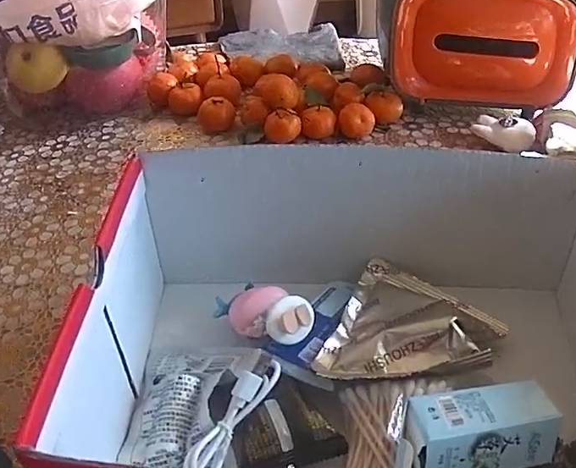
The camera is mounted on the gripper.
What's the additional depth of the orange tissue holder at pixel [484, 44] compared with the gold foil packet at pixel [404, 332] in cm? 22.8 cm
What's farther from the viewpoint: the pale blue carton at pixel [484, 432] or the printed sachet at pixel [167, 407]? the printed sachet
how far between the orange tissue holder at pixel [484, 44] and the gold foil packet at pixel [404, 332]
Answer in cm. 35.2 cm
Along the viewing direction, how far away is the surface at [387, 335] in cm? 33.9 cm
